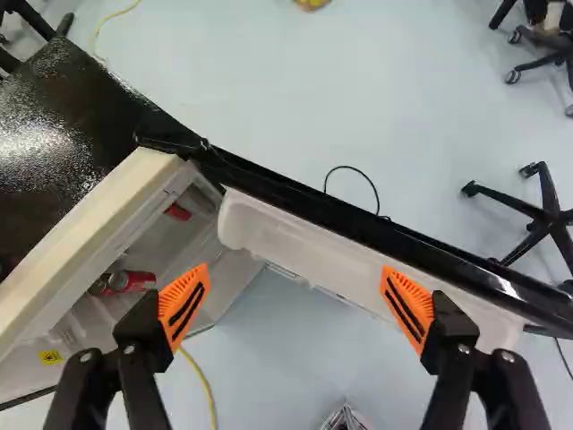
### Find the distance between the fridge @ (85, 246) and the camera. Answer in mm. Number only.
241

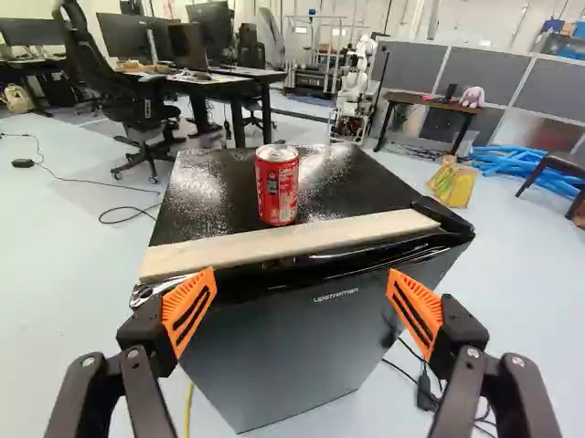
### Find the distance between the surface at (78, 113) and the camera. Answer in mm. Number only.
3452

